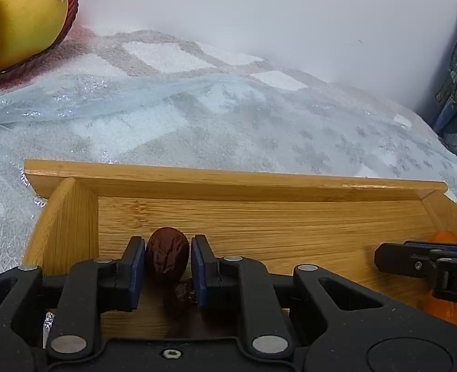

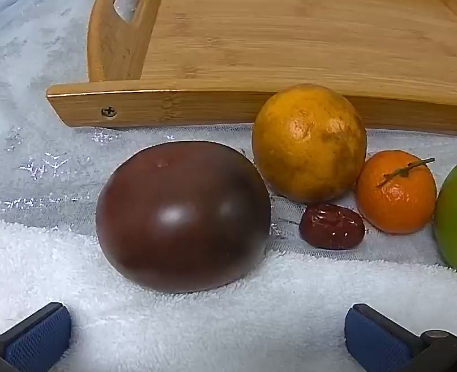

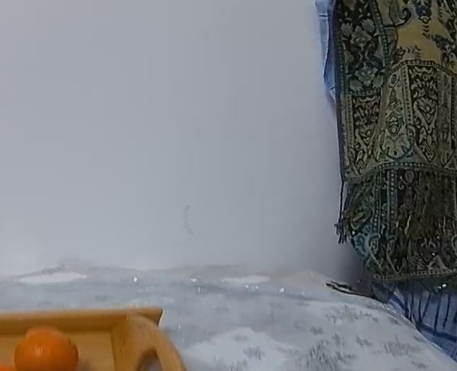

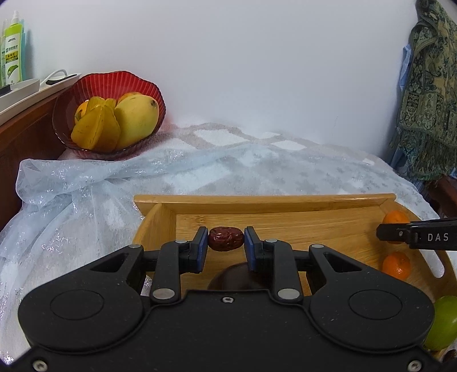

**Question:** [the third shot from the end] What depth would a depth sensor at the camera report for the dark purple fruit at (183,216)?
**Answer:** Around 137 millimetres

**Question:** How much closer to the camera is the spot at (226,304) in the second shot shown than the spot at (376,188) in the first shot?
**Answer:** 123 millimetres

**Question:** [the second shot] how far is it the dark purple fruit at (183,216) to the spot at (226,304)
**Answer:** Around 37 millimetres

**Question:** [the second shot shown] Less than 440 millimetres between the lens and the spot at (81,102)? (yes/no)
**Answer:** Yes

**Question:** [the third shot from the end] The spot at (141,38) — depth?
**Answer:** Around 270 millimetres

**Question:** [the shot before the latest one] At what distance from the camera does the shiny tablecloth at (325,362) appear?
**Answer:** Around 397 millimetres

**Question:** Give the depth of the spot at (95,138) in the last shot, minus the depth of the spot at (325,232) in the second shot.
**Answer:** 93 millimetres

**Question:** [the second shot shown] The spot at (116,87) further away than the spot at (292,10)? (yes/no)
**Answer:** No

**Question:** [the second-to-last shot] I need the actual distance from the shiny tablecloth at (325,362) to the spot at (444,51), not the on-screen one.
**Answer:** Around 482 millimetres

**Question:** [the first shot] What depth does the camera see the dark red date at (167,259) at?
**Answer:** Around 154 millimetres

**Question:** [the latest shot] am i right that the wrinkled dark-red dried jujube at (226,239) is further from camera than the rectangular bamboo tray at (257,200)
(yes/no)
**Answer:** No

